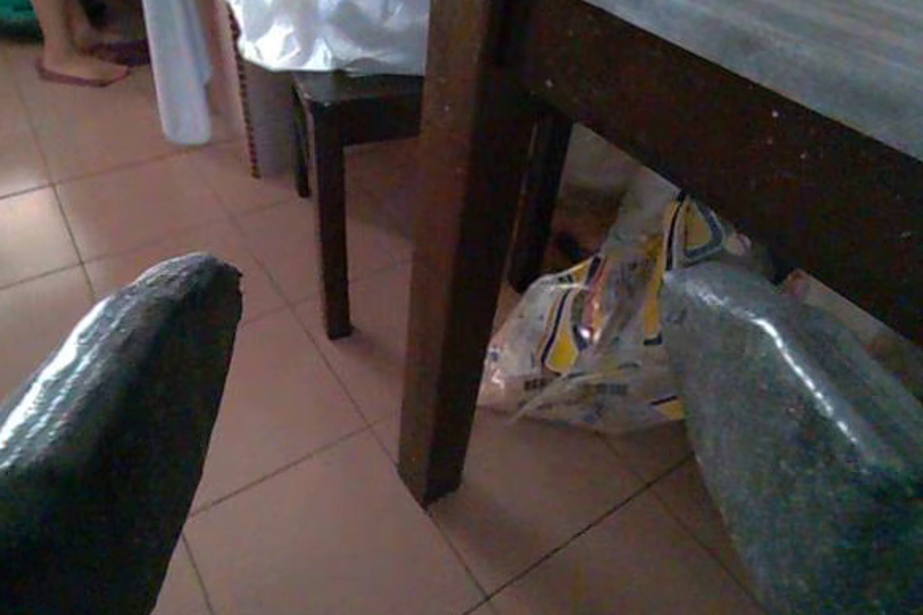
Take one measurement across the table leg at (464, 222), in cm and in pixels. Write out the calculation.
Physical size ~ 8.0 cm
Opposite edges: (419, 219), (511, 227)
Size in pixels = sqrt((511 - 419)**2 + (227 - 219)**2) = 92 px
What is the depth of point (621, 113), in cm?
35.1
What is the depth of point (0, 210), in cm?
123.1
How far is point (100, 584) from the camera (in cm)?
6.3
